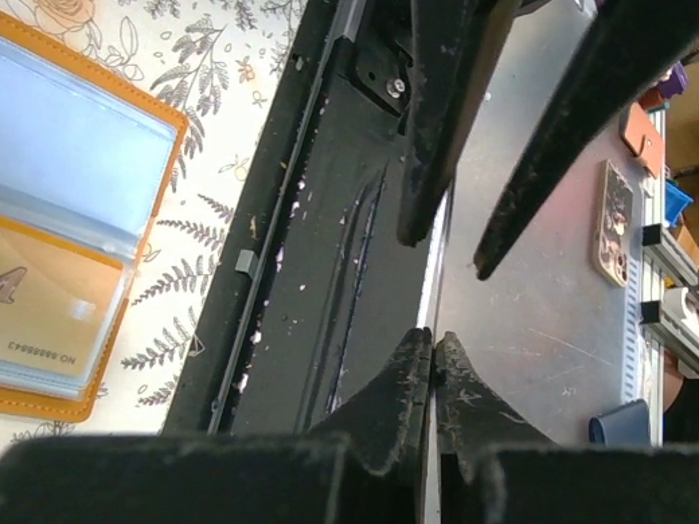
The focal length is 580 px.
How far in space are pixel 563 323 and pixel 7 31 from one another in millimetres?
485

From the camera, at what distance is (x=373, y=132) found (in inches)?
16.42

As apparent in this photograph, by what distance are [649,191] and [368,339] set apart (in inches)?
22.53

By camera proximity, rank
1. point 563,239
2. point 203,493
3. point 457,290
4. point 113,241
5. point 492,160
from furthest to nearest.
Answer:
point 563,239 > point 492,160 > point 457,290 > point 113,241 > point 203,493

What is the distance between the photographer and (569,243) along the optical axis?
0.584 meters

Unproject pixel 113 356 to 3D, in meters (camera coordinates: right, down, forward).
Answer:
(-0.107, 0.044, 0.285)

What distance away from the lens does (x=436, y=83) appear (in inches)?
3.72

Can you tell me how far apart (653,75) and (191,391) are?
10.93 inches

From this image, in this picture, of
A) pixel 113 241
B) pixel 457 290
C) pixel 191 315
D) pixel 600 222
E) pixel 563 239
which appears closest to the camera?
pixel 113 241

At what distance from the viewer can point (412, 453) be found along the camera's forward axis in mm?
72

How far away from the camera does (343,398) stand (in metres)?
0.361

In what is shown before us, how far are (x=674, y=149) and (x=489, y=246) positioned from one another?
3.341 metres

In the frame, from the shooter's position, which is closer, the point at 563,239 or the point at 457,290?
the point at 457,290

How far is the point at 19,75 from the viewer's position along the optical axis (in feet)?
0.879

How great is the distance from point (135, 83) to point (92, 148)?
50 millimetres

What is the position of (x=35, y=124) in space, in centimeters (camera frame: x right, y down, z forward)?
(-13.2, -5.9, 27.0)

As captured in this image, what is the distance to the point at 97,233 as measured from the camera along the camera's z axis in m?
0.280

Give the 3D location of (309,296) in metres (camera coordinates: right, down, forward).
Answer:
(-0.023, 0.021, 0.362)

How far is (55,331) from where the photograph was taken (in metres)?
0.262

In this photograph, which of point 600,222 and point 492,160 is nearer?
point 492,160

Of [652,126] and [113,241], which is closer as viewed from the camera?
[113,241]

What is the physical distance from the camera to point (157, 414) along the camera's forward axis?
0.294 m

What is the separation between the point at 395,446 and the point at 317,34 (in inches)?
14.96
